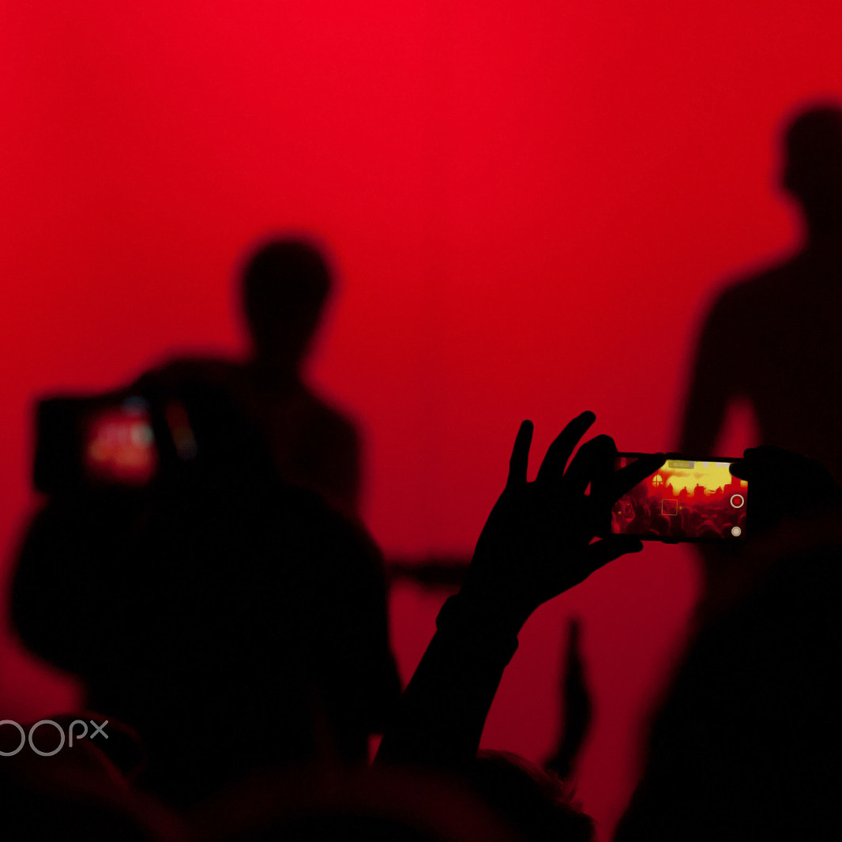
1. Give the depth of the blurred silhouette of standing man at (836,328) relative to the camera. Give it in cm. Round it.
253 cm or so.
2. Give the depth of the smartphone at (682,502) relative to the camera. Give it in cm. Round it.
172 cm or so.
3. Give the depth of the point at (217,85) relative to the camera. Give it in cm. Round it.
276 cm or so.
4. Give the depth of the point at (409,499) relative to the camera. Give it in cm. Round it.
275 cm or so.
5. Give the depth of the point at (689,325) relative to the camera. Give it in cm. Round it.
260 cm or so.
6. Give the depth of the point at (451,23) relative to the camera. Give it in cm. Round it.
268 cm or so.
